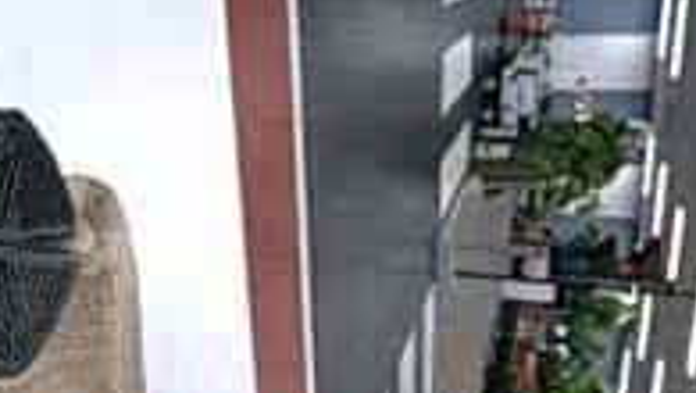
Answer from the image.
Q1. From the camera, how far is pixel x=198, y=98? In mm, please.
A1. 486 mm

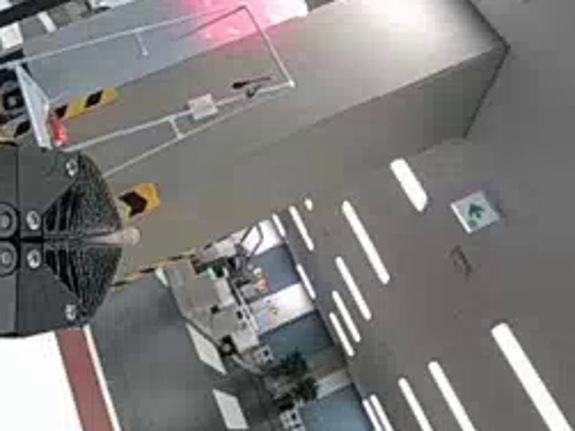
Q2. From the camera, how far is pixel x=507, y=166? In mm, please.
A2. 2961 mm

